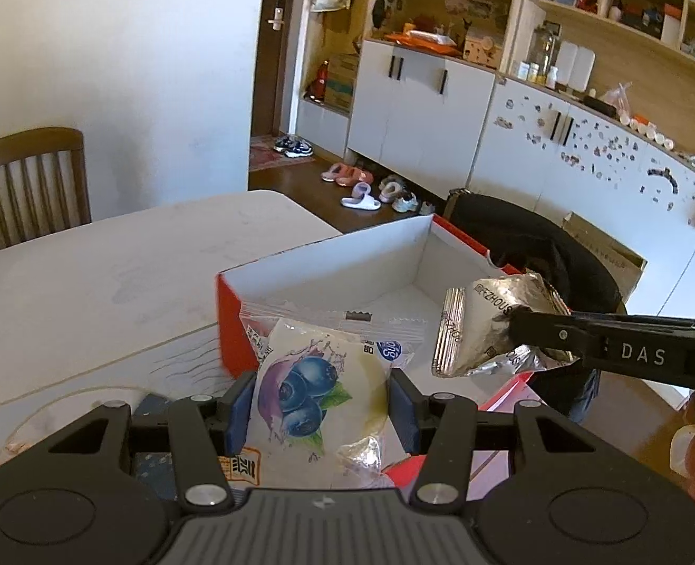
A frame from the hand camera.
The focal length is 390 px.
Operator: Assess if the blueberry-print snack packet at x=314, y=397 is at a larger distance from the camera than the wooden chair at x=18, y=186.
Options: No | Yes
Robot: No
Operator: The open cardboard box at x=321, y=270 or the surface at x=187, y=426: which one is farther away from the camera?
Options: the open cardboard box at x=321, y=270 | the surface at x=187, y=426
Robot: the open cardboard box at x=321, y=270
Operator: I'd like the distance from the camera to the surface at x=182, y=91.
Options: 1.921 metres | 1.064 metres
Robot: 1.064 metres
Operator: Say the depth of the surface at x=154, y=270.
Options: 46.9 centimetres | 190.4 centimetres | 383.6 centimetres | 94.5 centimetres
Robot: 46.9 centimetres
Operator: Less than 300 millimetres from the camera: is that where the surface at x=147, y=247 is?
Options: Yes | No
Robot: No
